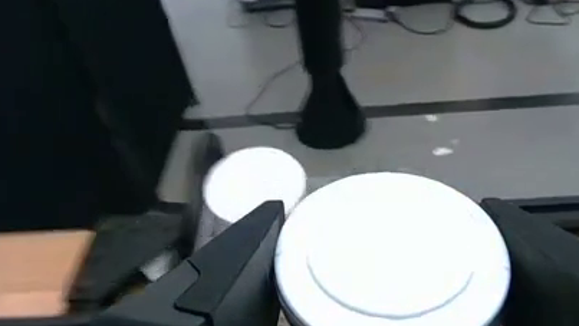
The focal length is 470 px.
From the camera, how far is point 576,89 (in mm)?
1609

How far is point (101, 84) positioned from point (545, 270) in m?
1.286

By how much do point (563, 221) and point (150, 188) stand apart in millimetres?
1357

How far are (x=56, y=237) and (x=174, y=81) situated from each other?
4.633ft

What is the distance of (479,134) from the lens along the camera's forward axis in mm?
1527

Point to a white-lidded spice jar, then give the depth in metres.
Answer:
(390, 267), 0.084 metres

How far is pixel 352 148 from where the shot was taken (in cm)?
157.2

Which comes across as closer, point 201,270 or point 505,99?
point 201,270

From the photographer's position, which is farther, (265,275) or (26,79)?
(26,79)

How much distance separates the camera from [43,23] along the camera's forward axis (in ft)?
3.406

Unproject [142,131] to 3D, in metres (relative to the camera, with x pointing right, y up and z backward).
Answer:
(-0.438, 0.097, -1.449)

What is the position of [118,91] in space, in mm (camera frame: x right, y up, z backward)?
(-464, 198, -1314)

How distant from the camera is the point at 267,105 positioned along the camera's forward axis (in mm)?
1798

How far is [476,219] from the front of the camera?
0.089m

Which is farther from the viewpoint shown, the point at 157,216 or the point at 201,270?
the point at 157,216

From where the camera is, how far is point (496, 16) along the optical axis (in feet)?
6.619

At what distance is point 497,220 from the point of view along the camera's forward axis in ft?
0.292

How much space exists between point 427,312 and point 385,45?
2.027m
